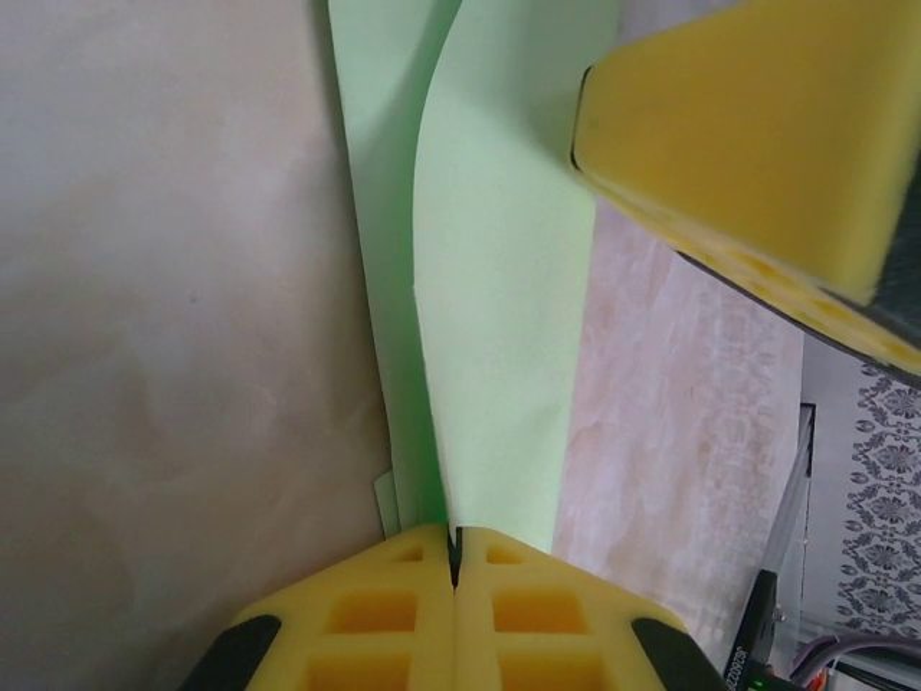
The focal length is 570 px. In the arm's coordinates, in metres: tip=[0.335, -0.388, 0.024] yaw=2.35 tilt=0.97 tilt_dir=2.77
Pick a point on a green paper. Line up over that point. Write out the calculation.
Green paper: pixel (504, 216)
Going straight down, the gripper lands at: (422, 544)
Gap right in the image: about 0.010 m
Gap up in the image: about 0.056 m
Image right, in the arm's axes = (cos(yaw), sin(yaw)) = (cos(2.35), sin(2.35)) = (-0.703, 0.711)
Image up, in the arm's axes = (-sin(yaw), cos(yaw)) = (-0.711, -0.703)
Move = gap right * image right + gap up * image up = 0.010 * (-0.703, 0.711) + 0.056 * (-0.711, -0.703) = (-0.047, -0.032) m
Target = tip + move = (0.335, -0.388) + (-0.047, -0.032) = (0.288, -0.420) m
Distance to move = sqrt((-0.047)^2 + (-0.032)^2) = 0.057 m
Lined up already (within 0.02 m)? 0.057 >= 0.02, so no
